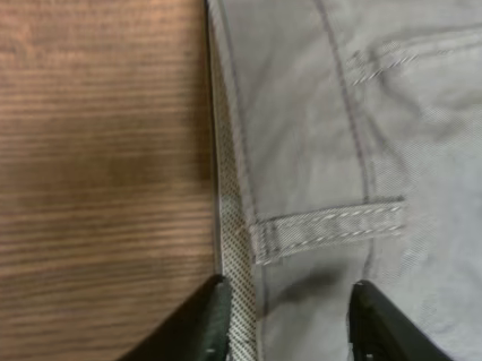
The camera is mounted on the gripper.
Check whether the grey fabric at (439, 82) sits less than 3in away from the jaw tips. No
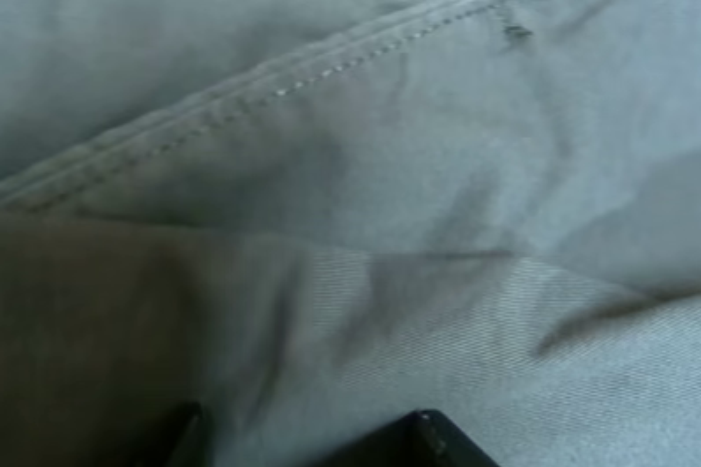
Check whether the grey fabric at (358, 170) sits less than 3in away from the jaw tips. Yes
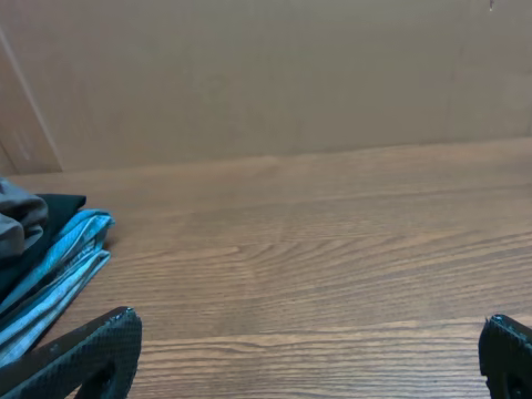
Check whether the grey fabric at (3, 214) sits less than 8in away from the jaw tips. No
